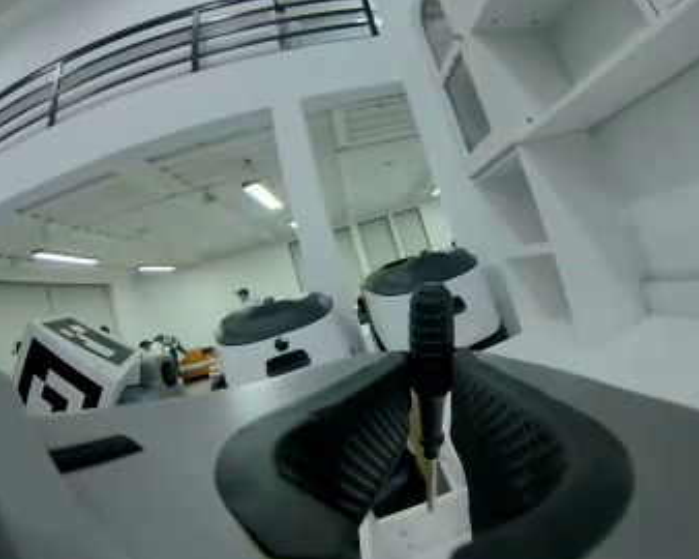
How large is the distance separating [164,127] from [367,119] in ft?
5.918

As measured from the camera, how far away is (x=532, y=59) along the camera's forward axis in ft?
1.889

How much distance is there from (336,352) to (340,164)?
292.3 cm

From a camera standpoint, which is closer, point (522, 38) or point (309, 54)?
point (522, 38)

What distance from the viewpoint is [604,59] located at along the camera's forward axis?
0.438 meters

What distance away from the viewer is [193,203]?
162.96 inches

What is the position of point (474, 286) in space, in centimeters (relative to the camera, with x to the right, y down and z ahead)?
(53.8, 4.8, 131.0)

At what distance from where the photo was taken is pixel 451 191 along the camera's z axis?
1.827 meters

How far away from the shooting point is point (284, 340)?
131.6cm

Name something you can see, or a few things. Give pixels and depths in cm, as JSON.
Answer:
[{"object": "small screwdriver", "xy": [429, 357], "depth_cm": 11.3}]

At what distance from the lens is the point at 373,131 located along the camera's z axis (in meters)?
3.124

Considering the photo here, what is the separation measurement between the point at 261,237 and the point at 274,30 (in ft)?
11.924

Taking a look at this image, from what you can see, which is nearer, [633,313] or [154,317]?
[633,313]

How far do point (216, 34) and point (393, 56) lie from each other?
1.620 m

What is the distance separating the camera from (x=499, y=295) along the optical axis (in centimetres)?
150.2

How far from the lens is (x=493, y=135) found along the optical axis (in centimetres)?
65.4

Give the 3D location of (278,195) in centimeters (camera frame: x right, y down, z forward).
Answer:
(-105.0, -115.5, 445.8)
